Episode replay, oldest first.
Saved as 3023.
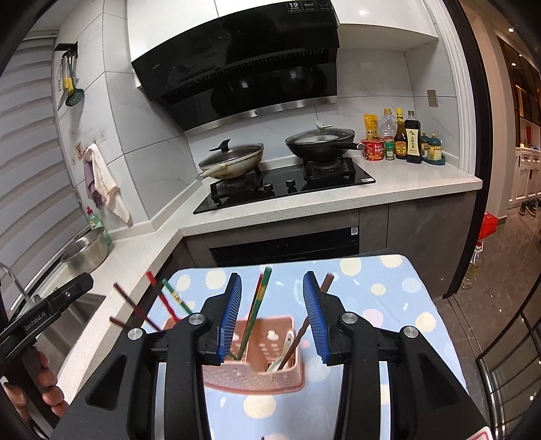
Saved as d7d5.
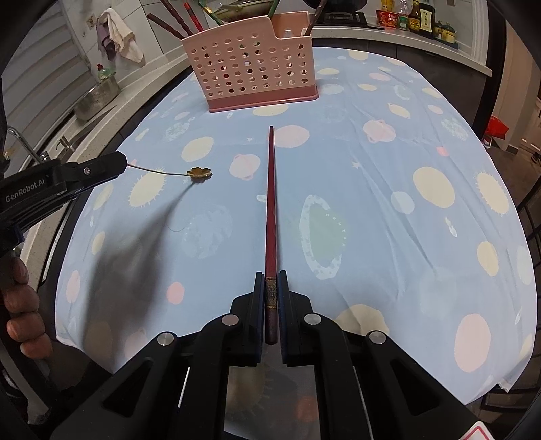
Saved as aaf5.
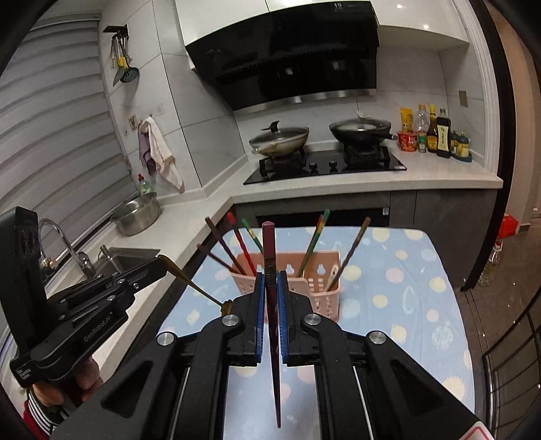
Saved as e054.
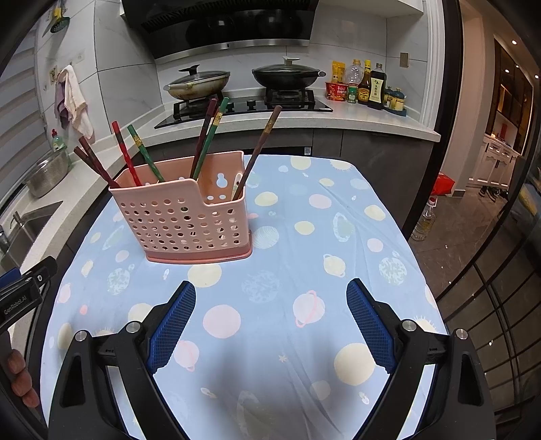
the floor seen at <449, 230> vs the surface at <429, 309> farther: the floor seen at <449, 230>
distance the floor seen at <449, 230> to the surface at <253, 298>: 75.5 inches
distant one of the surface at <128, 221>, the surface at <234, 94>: the surface at <234, 94>
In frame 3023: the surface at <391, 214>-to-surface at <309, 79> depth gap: 5.8 inches
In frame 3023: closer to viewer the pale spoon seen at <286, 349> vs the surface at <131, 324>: the pale spoon seen at <286, 349>
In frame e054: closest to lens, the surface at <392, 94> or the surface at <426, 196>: the surface at <392, 94>
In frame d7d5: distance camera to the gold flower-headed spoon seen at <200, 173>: 8.6 inches
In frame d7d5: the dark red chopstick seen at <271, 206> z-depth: 6.7 inches
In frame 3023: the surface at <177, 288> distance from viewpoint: 21.3 inches
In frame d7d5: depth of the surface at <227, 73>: 9.7 inches
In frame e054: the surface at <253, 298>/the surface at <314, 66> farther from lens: the surface at <314, 66>
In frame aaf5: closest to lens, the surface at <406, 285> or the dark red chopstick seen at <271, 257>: the dark red chopstick seen at <271, 257>
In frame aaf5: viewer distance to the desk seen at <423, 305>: 13.2 inches
